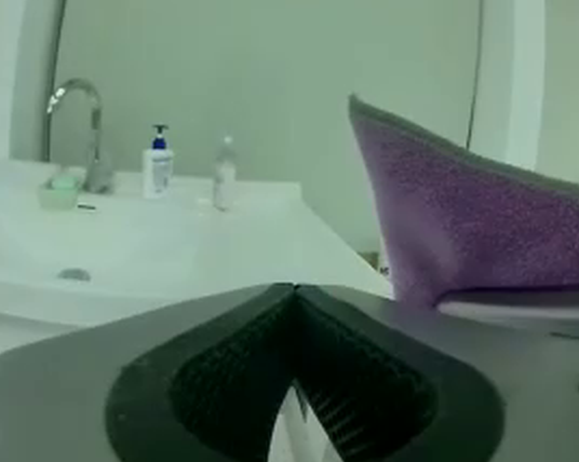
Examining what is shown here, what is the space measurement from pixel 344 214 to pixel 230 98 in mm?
554

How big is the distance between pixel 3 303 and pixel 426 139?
43.8cm

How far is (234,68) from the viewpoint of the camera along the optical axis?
33.94 inches

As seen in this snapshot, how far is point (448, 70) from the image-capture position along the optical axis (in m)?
1.04

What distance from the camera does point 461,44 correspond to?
102.1 centimetres

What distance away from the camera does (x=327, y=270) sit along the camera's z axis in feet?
1.56

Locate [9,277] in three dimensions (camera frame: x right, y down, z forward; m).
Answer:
(-0.308, 0.072, 0.313)

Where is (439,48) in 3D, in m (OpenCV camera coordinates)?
(0.569, -0.642, 1.004)

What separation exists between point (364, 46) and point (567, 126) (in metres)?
1.24

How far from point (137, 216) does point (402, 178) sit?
657mm

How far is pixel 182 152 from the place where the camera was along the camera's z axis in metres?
0.92

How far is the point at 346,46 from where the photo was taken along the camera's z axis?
0.92 m

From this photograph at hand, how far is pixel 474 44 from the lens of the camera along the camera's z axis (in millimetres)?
1035

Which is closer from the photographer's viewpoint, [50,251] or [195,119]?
[50,251]

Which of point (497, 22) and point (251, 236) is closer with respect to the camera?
point (251, 236)

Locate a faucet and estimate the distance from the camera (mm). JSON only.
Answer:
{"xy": [98, 165], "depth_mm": 648}

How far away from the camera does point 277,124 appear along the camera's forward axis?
0.96 metres

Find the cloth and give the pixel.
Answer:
(469, 214)

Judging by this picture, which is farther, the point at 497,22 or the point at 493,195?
the point at 497,22
